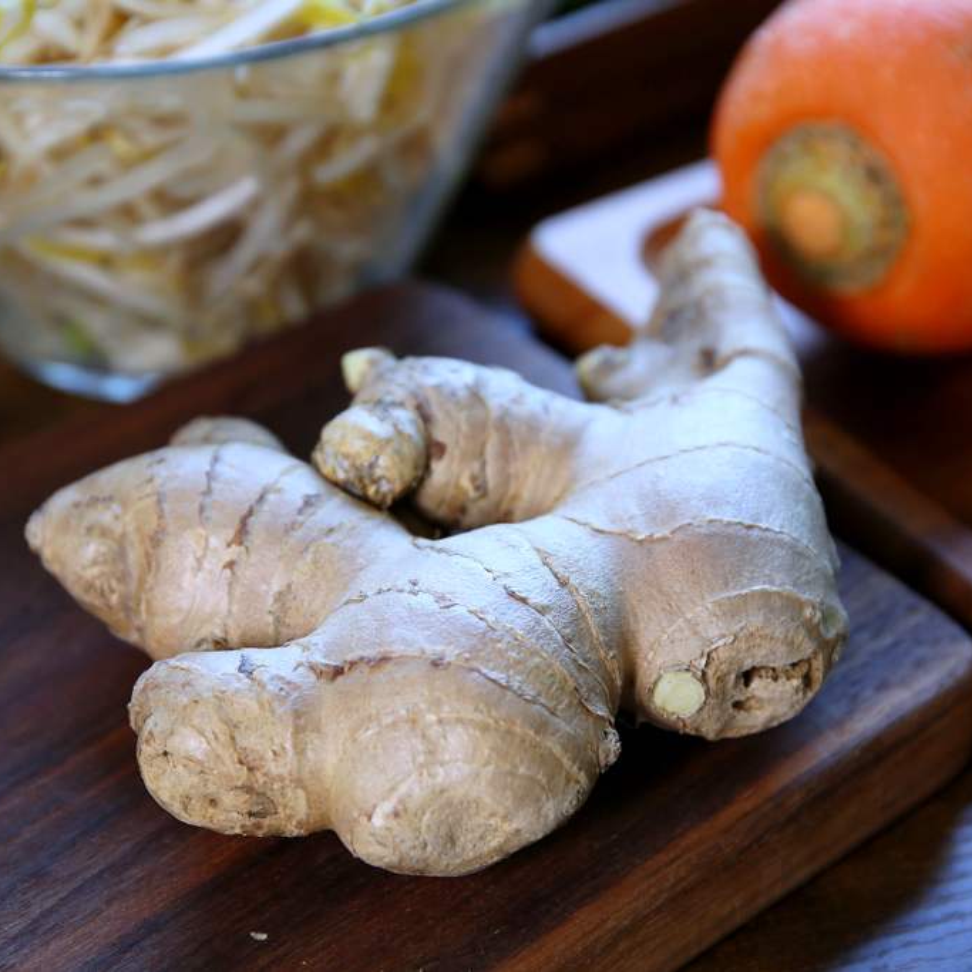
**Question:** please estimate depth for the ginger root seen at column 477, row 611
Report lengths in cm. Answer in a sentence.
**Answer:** The depth of the ginger root seen at column 477, row 611 is 33.0 centimeters.

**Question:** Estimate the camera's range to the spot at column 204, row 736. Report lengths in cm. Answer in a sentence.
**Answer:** Measured from the camera, the spot at column 204, row 736 is 32.2 centimeters away.

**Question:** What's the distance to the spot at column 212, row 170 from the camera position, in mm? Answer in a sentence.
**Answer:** From the lens, the spot at column 212, row 170 is about 430 millimeters away.

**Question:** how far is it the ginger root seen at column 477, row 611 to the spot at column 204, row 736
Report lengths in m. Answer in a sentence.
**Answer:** The distance from the ginger root seen at column 477, row 611 to the spot at column 204, row 736 is 0.043 meters.

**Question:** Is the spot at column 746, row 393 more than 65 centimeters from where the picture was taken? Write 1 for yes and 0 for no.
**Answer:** 0

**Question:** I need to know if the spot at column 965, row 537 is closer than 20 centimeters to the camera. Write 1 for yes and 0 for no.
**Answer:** 0

